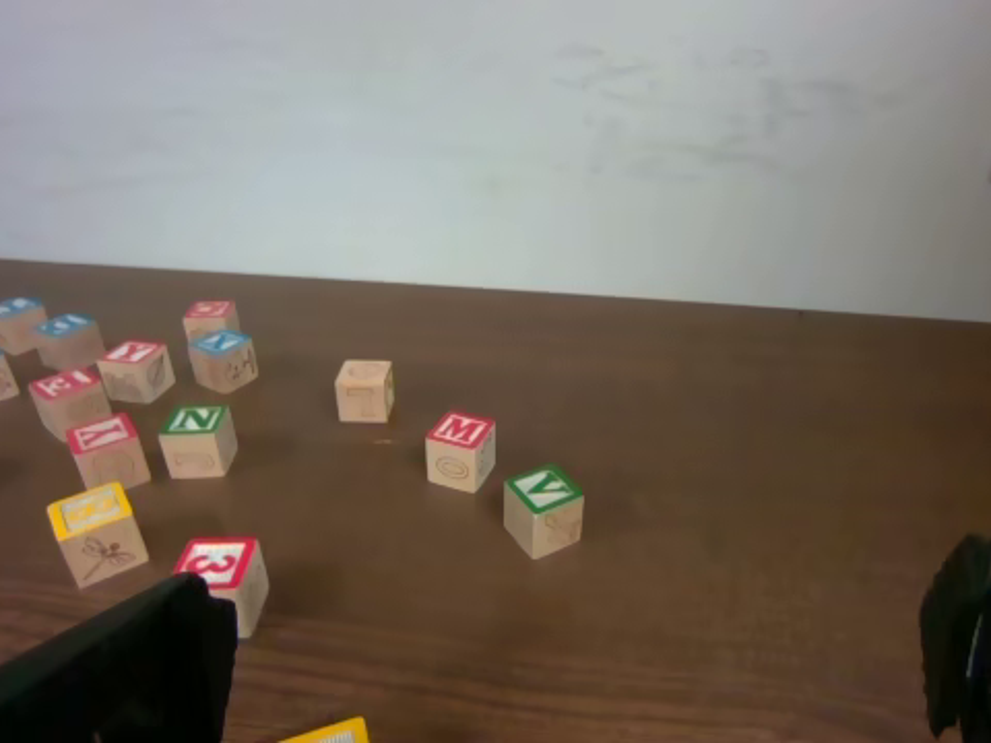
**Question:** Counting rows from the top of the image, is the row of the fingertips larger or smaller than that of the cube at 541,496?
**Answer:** The row number is larger for the fingertips.

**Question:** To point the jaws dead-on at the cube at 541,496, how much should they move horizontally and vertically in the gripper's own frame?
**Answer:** The alignment correction needed for the cube at 541,496 in the gripper frame is 0.2 cm left and 12.2 cm down.

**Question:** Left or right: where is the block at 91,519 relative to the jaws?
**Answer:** Left, as far as I can tell.

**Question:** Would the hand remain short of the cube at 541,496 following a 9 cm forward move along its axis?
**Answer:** yes

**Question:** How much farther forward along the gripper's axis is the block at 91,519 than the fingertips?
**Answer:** 17.5 cm along the approach axis.

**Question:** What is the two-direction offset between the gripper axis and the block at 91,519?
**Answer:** Move the gripper 20.8 cm left and 11.7 cm down.

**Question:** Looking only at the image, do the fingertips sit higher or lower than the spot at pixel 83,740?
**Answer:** The fingertips are higher in the image.

